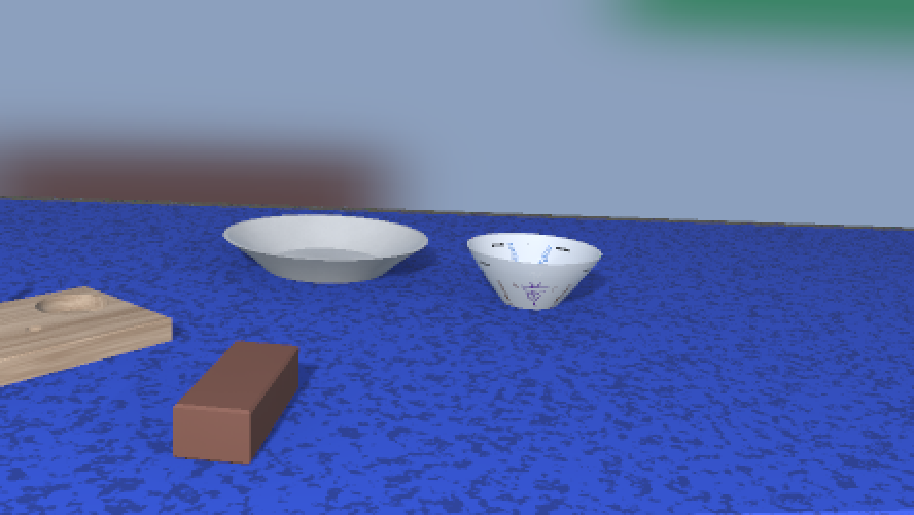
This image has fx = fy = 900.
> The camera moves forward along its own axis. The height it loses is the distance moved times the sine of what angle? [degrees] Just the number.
14
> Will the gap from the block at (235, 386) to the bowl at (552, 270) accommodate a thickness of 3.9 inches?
yes
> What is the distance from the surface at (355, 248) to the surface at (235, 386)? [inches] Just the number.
12.5
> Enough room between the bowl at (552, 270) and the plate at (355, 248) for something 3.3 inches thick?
no
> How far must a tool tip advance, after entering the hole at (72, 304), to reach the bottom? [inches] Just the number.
0.4
